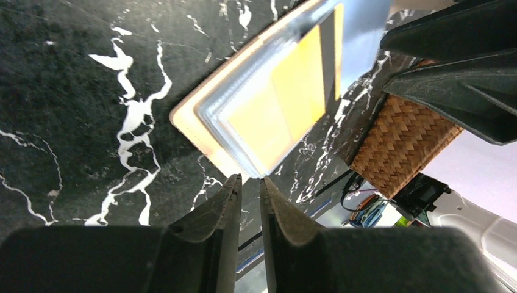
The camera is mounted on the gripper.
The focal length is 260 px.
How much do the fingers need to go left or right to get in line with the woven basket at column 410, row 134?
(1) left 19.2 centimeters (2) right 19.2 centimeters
2

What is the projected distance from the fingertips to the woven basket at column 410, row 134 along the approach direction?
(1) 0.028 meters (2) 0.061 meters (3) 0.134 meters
3

